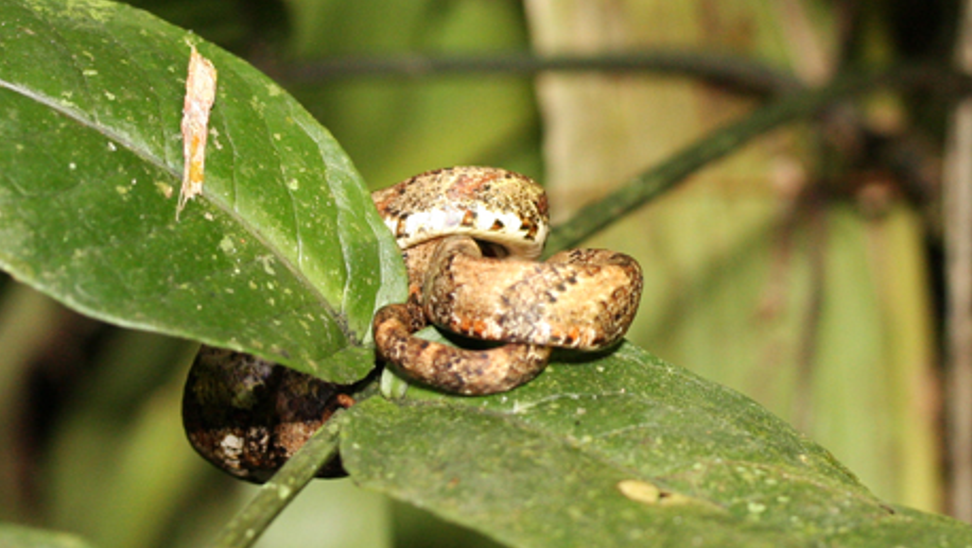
which one closer to camera, the surface at <177, 73> or the surface at <580, 143>? Answer in a sentence.

Of the surface at <177, 73> and the surface at <580, 143>, the shallower in depth is the surface at <177, 73>.

which one closer to camera, the thin plant stem seen at <542, 62> or the surface at <777, 192>? Answer in a sentence.

Of the thin plant stem seen at <542, 62> and the surface at <777, 192>, the shallower in depth is the thin plant stem seen at <542, 62>.

How far off is the surface at <107, 234> from whoever took this picture? Answer in a sentence.

From where the picture was taken, the surface at <107, 234> is about 6.2 inches away.

Estimate the real-world distance between the thin plant stem seen at <542, 62> and the surface at <777, 192>. Answer in a sentence.

Between the thin plant stem seen at <542, 62> and the surface at <777, 192>, the distance is 2.4 inches.

